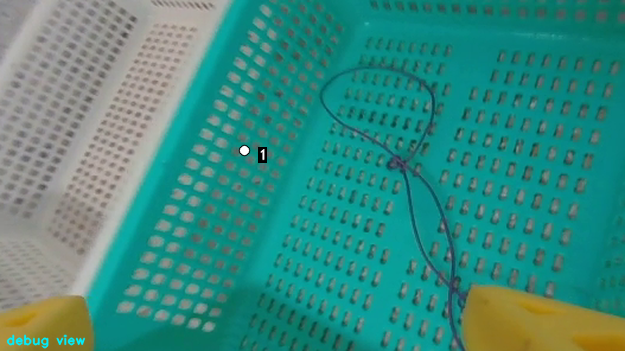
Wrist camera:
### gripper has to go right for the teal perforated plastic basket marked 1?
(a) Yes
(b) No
(b) No

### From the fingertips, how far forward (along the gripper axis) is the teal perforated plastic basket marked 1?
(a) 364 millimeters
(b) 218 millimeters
(b) 218 millimeters

